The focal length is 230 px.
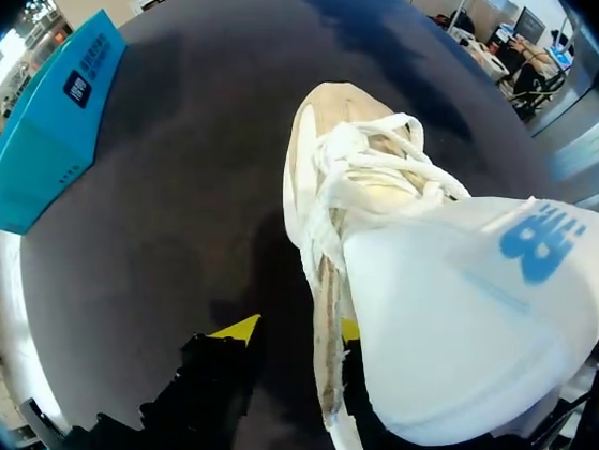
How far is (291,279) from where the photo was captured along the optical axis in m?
0.168

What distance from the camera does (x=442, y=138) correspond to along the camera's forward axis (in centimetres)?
19.3

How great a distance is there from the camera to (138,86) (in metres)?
0.224

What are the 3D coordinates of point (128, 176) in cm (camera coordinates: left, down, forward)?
(18.6, -5.4, 19.1)

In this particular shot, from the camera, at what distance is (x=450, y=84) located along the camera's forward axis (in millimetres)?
214

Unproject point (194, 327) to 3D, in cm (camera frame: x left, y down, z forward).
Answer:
(8.7, 8.4, 16.0)

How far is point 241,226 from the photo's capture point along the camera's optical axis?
0.177 metres

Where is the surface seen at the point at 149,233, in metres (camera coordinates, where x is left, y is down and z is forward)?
(0.139, 0.007, 0.177)

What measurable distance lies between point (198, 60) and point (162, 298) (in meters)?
0.297

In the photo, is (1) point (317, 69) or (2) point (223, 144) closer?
(2) point (223, 144)

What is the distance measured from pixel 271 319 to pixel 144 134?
241 mm

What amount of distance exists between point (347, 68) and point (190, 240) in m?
0.250

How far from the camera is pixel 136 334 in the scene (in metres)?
0.156

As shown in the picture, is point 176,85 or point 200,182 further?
point 176,85

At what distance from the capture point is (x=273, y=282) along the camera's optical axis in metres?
0.167

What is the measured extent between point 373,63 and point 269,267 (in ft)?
0.863

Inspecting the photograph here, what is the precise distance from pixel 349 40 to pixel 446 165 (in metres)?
0.214

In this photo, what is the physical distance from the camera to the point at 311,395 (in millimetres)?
147

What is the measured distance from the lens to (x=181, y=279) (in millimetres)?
168

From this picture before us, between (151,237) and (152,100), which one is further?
(152,100)

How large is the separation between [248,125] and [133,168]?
13.5 centimetres
